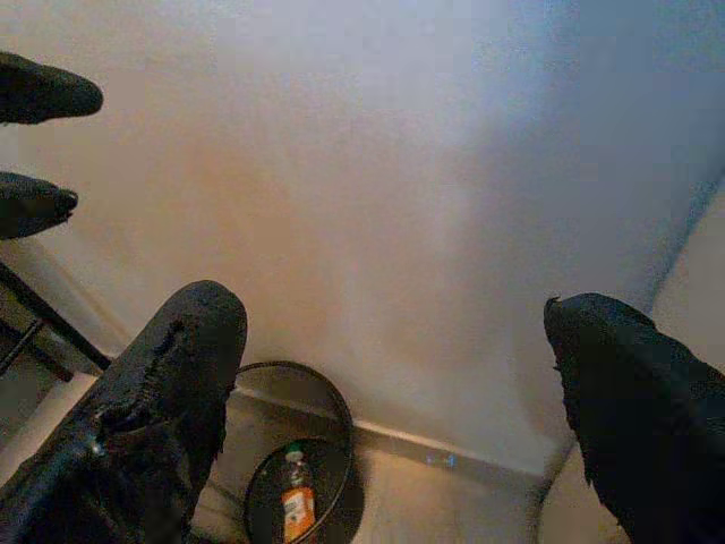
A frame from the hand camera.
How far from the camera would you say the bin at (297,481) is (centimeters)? The bin at (297,481) sits about 82.6 centimeters away.
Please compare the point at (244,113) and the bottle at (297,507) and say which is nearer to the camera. That's the point at (244,113).
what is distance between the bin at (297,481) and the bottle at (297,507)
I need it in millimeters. roughly 44 millimeters
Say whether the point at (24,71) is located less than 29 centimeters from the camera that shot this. Yep.
